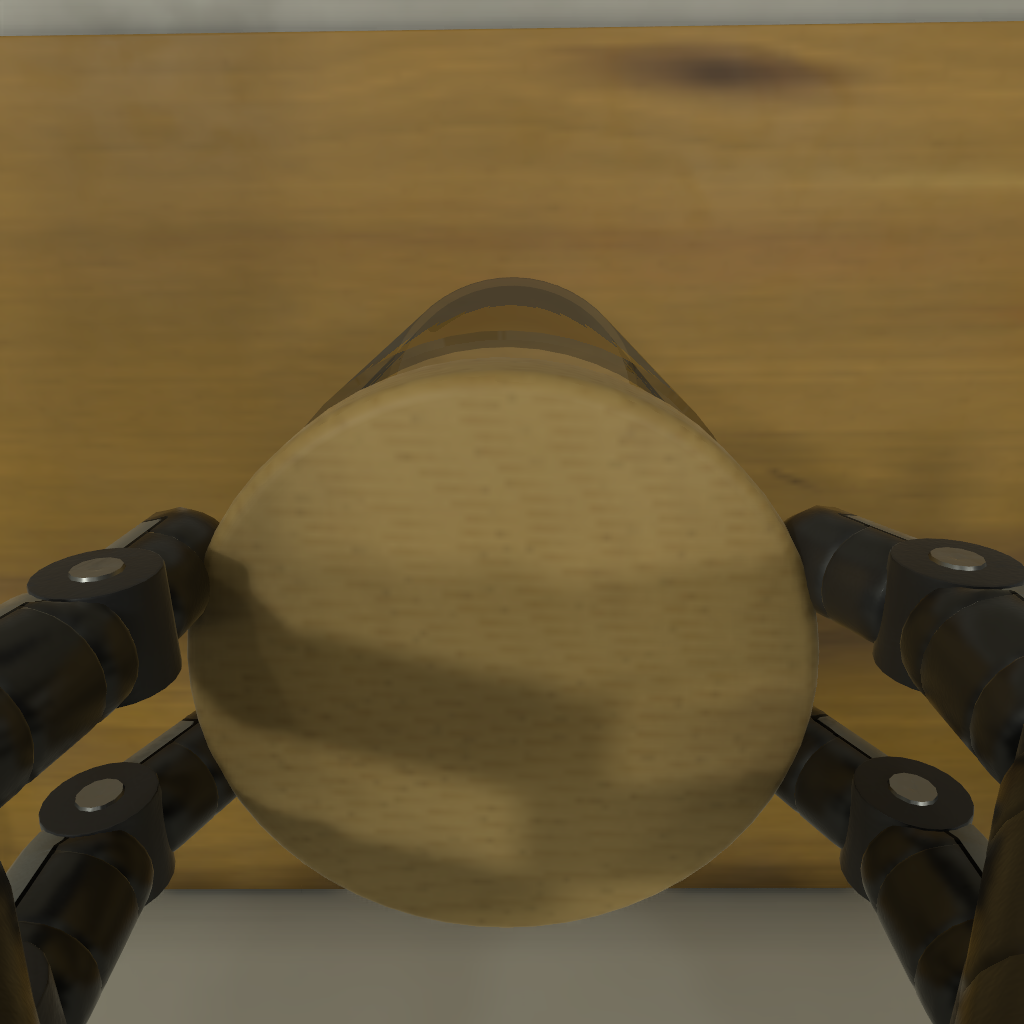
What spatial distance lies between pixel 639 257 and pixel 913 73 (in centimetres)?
11.0

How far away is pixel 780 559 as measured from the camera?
0.377 ft

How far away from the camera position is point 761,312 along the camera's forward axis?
0.990 ft

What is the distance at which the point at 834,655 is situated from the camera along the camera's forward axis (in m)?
0.353

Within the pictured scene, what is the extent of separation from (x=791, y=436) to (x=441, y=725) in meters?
0.239

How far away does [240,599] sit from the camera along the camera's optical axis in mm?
118

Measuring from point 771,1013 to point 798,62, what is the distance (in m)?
0.377

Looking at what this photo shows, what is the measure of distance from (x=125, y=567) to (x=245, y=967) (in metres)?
0.335

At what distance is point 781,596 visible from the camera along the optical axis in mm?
117

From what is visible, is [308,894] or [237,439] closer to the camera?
[237,439]

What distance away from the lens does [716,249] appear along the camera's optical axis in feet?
0.965

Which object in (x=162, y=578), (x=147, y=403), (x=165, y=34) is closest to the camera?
(x=162, y=578)

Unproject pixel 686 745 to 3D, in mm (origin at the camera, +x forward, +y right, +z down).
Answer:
(126, 28, 37)

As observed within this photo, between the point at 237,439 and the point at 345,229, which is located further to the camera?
the point at 237,439

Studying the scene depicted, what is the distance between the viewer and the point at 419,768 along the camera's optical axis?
128 millimetres

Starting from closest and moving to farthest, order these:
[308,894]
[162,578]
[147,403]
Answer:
[162,578] → [147,403] → [308,894]

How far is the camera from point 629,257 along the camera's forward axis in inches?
11.63

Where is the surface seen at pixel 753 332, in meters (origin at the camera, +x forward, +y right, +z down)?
(0.304, 0.094, -0.070)

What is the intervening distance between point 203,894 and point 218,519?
0.206 meters

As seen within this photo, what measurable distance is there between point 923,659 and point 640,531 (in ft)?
0.129

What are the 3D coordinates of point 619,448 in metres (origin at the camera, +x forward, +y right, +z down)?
(0.109, 0.015, -0.009)

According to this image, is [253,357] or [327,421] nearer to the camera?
[327,421]

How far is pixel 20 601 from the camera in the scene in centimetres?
9.5
